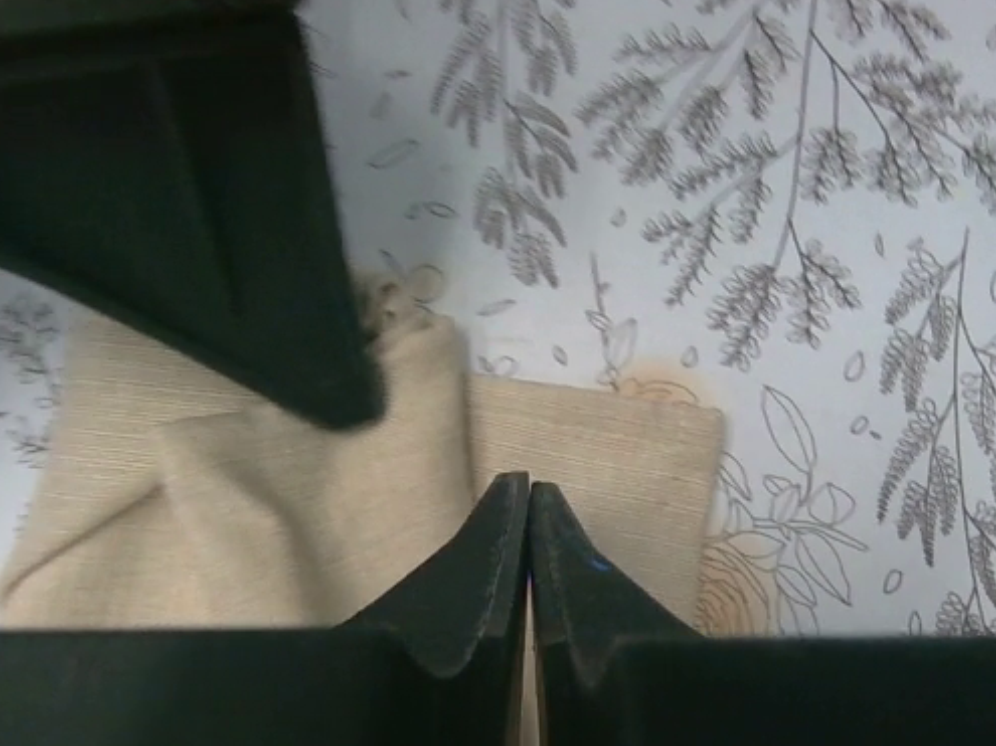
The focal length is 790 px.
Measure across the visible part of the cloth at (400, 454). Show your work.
Physical size ≈ 14.8 cm
Endpoints: (51, 459), (719, 450)
Size in the image = √((719 − 51)² + (459 − 450)²) = 668 px
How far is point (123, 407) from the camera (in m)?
0.174
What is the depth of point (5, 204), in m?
0.127
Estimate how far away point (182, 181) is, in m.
0.136
